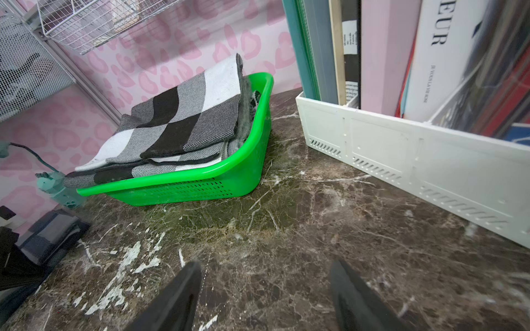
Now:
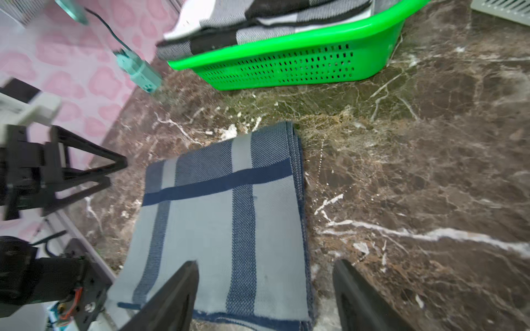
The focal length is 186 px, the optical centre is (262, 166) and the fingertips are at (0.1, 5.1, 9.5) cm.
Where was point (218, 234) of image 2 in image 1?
out of view
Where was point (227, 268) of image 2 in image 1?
out of view
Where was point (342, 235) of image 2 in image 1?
out of view
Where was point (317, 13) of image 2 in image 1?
[192, 156]
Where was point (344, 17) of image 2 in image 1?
[209, 160]
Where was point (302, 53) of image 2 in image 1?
[186, 182]
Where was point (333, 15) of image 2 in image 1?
[202, 158]
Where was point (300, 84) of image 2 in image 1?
[202, 200]
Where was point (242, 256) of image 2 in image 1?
out of view
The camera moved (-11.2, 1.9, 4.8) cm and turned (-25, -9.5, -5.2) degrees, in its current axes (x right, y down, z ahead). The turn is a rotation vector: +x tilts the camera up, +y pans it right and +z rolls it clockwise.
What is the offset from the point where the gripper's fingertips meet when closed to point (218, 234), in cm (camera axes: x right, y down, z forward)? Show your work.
In image 1: out of view, so can't triangulate
Depth ≈ 23.6 cm
Right of the camera ≈ -5.7 cm
Down from the camera ≈ 8.0 cm
From the fingertips = (right, down, depth) - fingertips = (-5.7, 8.0, 23.6) - (0.1, 5.1, 9.5) = (-5.8, 2.9, 14.1) cm
Would the fingertips close on that exact spot? no
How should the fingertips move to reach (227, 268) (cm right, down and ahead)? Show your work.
In image 1: out of view, so can't triangulate
Depth ≈ 21.4 cm
Right of the camera ≈ -4.1 cm
Down from the camera ≈ 11.0 cm
From the fingertips = (right, down, depth) - fingertips = (-4.1, 11.0, 21.4) - (0.1, 5.1, 9.5) = (-4.2, 5.9, 11.9) cm
Would the fingertips close on that exact spot? no
